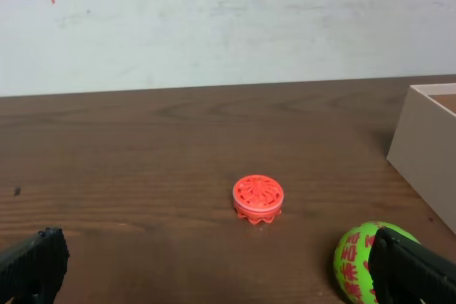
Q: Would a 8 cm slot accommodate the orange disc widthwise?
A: yes
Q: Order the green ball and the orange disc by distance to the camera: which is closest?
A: green ball
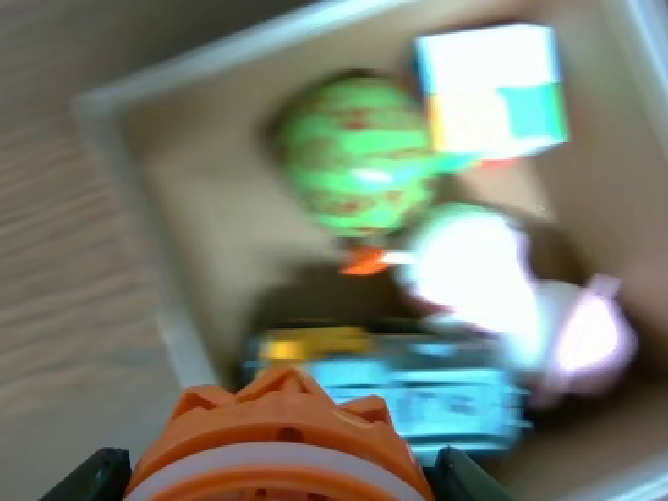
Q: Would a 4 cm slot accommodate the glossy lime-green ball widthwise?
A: no
